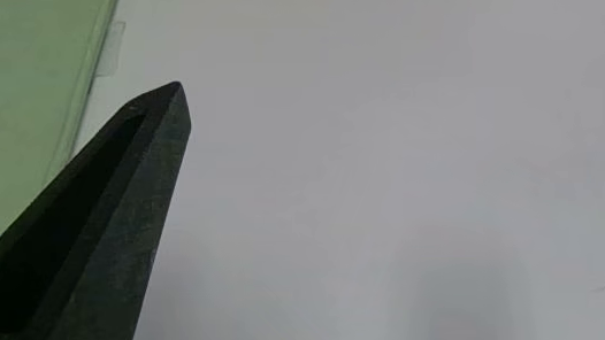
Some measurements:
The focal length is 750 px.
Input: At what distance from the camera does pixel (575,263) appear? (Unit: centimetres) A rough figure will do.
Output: 26 centimetres.
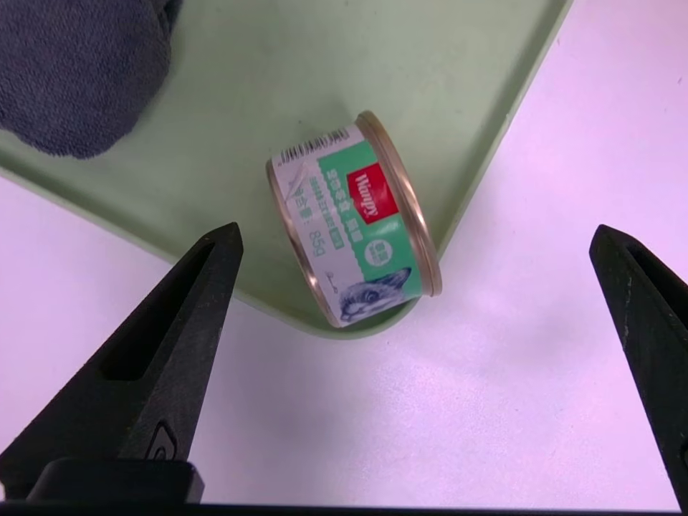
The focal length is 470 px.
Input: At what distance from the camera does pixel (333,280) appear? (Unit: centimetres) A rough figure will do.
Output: 14 centimetres.
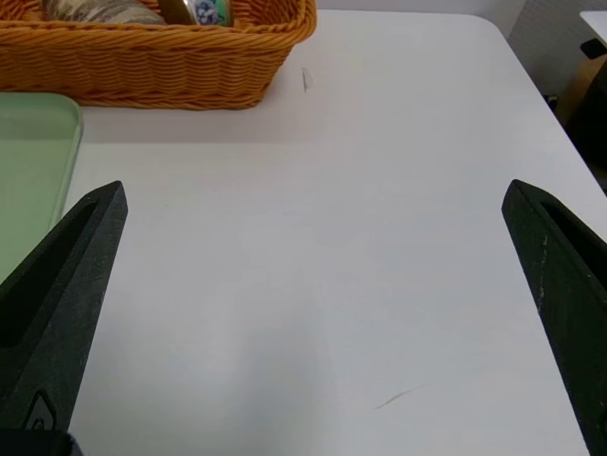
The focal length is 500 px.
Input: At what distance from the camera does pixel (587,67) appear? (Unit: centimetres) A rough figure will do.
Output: 163 centimetres.
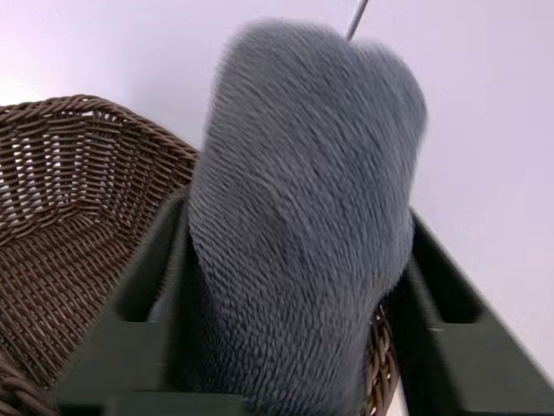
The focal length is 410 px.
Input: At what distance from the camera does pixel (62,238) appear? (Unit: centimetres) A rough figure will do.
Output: 32 centimetres.
